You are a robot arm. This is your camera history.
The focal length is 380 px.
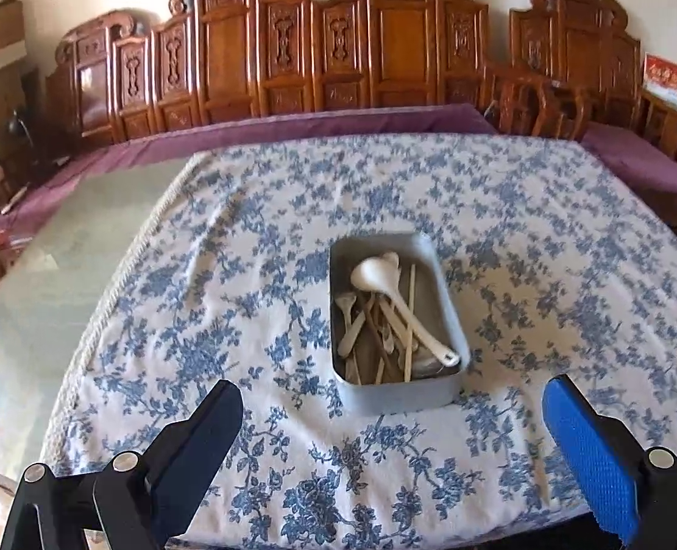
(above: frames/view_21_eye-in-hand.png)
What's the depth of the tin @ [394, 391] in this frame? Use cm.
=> 30.2 cm
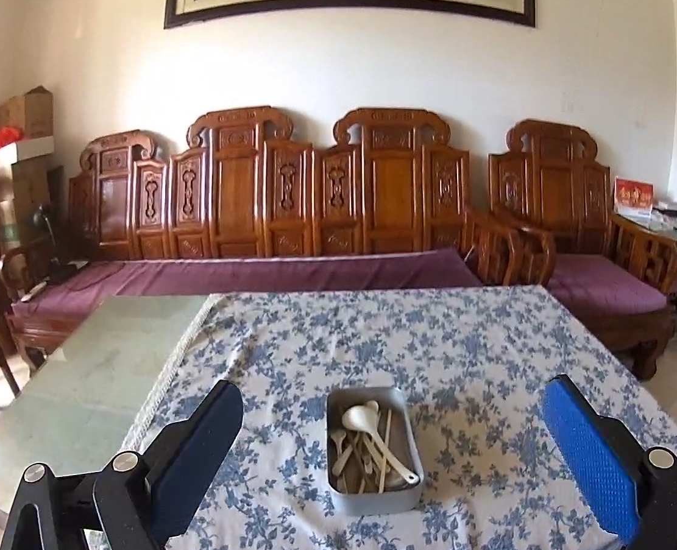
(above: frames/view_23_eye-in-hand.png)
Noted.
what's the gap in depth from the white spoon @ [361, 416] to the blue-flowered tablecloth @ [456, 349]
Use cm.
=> 22.4 cm
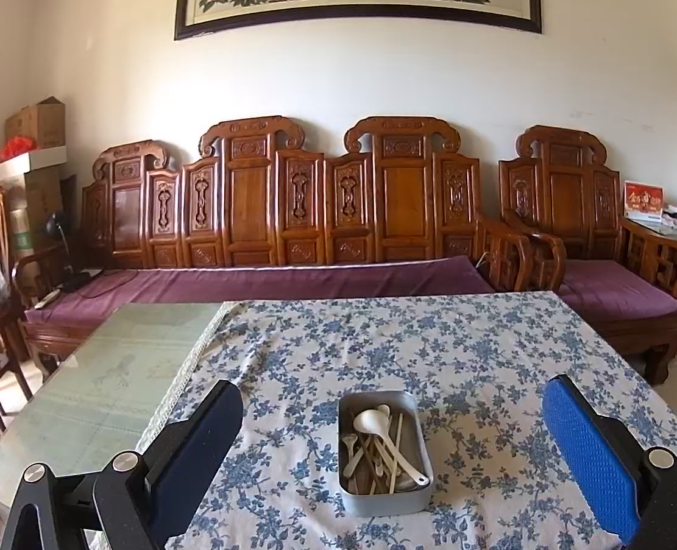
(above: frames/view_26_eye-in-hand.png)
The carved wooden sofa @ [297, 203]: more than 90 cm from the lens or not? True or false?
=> true
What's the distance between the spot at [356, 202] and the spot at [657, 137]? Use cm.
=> 178.4 cm
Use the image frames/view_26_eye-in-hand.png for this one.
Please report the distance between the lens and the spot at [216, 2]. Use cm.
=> 142.8 cm
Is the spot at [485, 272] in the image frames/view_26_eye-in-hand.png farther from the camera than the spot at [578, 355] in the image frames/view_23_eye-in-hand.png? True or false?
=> true
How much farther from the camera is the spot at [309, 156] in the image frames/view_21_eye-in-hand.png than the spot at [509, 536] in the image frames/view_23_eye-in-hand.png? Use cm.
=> 41.8 cm
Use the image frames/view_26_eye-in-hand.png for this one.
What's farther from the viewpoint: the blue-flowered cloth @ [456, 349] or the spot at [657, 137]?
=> the spot at [657, 137]
